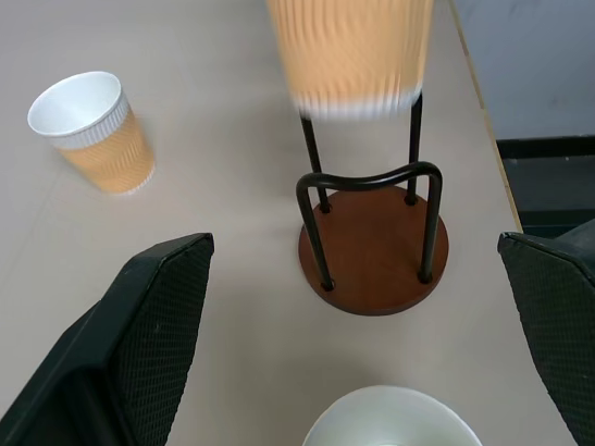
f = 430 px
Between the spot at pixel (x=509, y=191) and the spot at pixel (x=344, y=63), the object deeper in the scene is the spot at pixel (x=509, y=191).
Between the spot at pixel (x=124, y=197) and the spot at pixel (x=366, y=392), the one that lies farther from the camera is the spot at pixel (x=124, y=197).
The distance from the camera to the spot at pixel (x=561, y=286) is 3 in.
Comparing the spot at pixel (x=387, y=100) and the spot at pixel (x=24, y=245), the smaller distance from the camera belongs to the spot at pixel (x=387, y=100).
